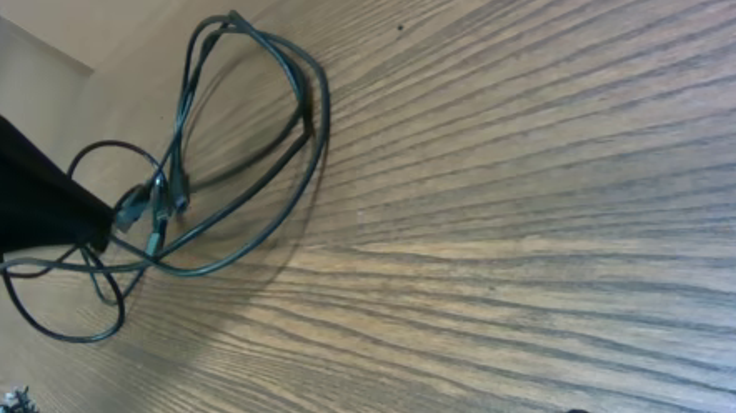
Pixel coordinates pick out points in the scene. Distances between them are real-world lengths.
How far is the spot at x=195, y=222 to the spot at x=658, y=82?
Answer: Approximately 11.7 inches.
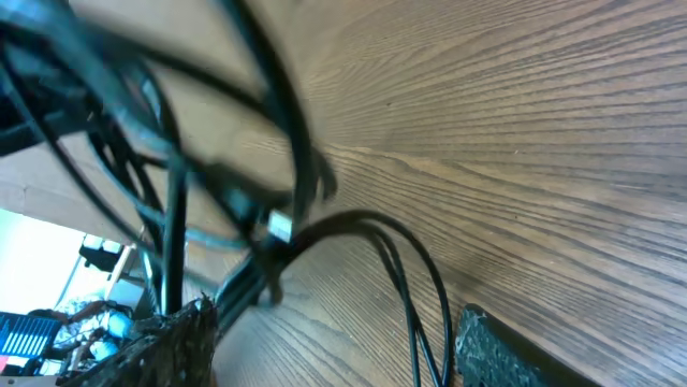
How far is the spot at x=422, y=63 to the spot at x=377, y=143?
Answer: Approximately 3.6 inches.
